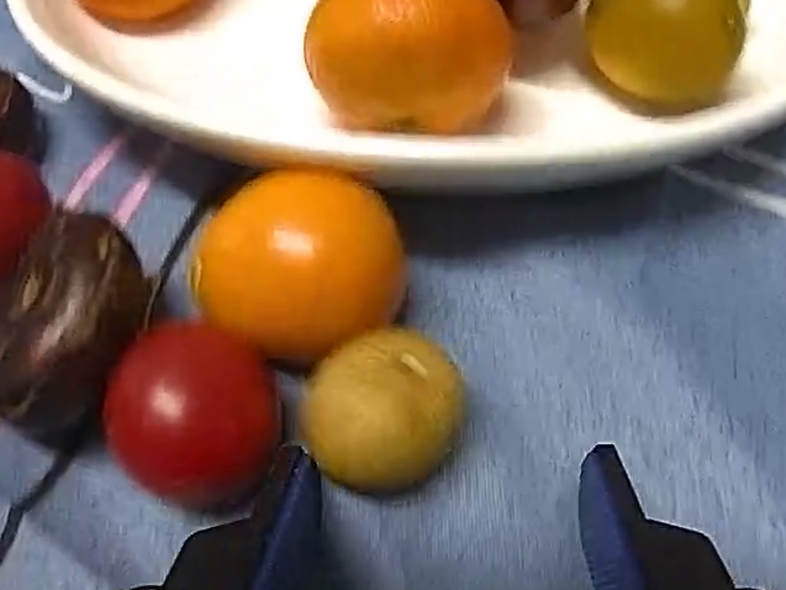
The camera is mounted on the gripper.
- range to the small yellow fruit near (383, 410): 0.115 m
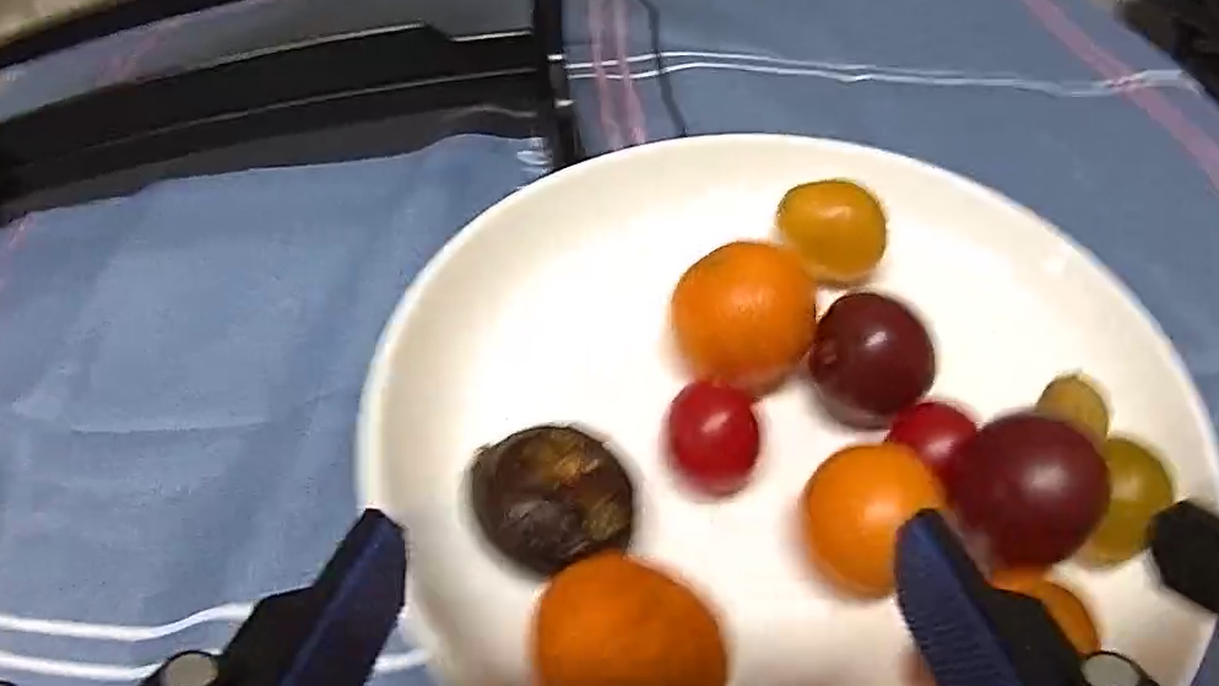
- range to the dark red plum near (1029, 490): 0.160 m
